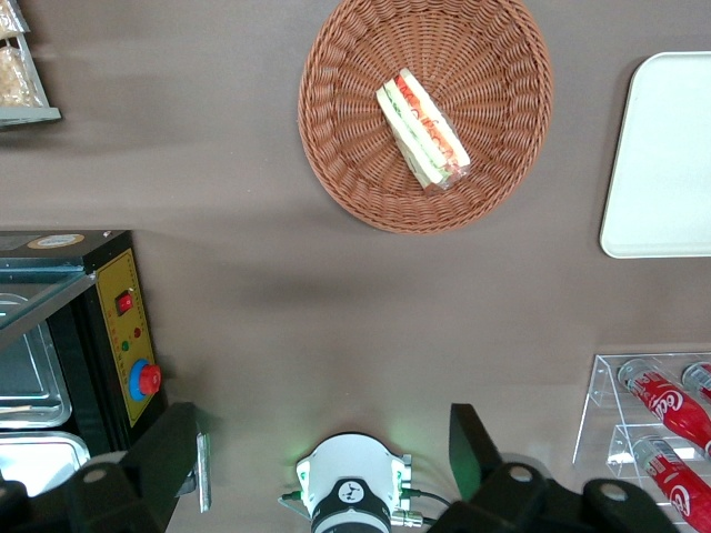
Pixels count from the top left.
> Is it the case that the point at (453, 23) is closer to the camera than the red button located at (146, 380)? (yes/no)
yes
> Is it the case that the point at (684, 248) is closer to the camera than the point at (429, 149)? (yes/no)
no
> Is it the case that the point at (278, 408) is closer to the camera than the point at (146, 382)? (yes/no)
no
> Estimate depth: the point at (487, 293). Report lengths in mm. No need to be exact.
642
